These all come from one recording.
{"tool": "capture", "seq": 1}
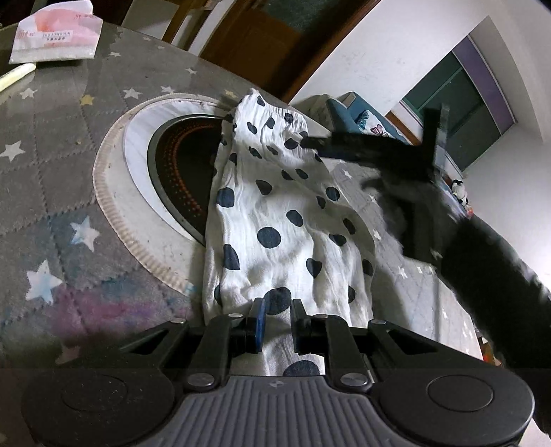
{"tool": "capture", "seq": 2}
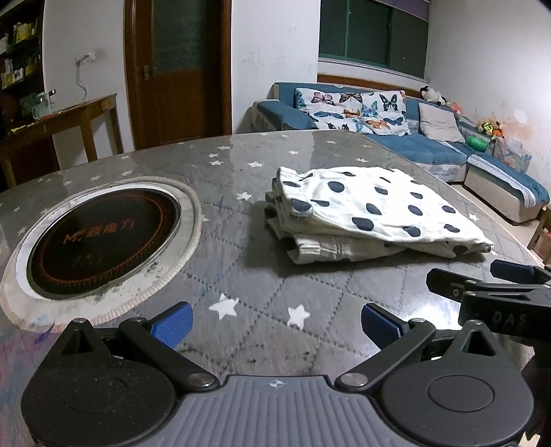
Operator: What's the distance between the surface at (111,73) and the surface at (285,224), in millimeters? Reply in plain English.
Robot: Going straight from the surface at (111,73) to the surface at (285,224) covers 2231 mm.
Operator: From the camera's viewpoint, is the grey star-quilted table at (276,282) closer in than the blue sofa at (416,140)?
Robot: Yep.
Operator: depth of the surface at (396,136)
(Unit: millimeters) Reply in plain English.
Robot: The surface at (396,136) sits 2057 mm from the camera.
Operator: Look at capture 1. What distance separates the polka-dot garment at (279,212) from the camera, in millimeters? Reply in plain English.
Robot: The polka-dot garment at (279,212) lies at roughly 249 mm from the camera.
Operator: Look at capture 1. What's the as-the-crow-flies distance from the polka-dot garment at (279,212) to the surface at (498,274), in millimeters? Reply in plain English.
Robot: The distance of the polka-dot garment at (279,212) from the surface at (498,274) is about 249 mm.
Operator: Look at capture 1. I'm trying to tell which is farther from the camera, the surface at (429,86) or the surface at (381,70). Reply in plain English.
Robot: Comparing how far the surface at (429,86) and the surface at (381,70) are from the camera, the farther is the surface at (429,86).
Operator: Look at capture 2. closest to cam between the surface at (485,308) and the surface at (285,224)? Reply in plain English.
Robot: Looking at the surface at (485,308) and the surface at (285,224), what sits nearer the lens is the surface at (485,308).
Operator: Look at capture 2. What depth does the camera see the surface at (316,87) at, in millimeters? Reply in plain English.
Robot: Seen from the camera, the surface at (316,87) lies at a depth of 2012 mm.
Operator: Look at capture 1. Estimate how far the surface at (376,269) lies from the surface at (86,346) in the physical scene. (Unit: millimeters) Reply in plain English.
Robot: Going straight from the surface at (86,346) to the surface at (376,269) covers 316 mm.
